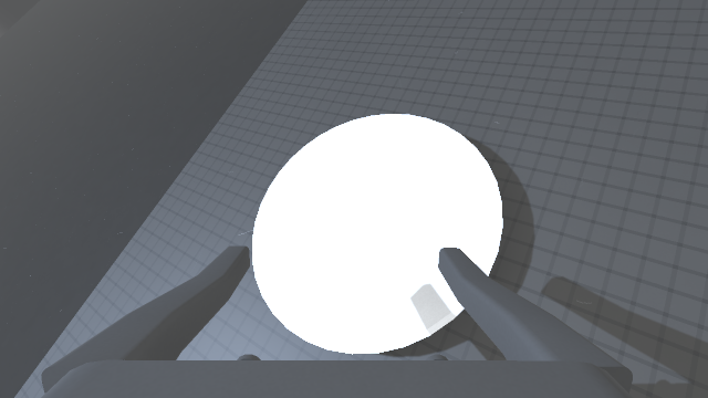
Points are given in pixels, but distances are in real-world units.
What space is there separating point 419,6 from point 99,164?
1.702m

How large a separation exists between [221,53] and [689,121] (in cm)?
176.9

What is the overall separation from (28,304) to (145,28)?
64.92 inches

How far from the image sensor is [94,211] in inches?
54.02

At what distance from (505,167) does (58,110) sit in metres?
2.527

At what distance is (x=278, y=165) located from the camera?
11.10 inches

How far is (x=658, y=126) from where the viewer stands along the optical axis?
19.4 centimetres

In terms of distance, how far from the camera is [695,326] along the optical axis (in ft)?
0.489

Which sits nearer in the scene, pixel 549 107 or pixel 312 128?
pixel 549 107

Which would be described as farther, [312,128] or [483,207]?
[312,128]

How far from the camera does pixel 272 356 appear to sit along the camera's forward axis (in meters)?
0.207

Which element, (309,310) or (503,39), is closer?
(309,310)

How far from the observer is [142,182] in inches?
53.36

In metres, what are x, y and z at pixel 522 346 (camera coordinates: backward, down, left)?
(-0.081, 0.035, -0.040)

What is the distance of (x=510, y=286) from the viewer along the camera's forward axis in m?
0.181

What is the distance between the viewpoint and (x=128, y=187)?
1.371 meters

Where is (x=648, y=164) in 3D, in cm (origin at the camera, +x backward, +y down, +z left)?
(-18.6, -1.9, -16.0)
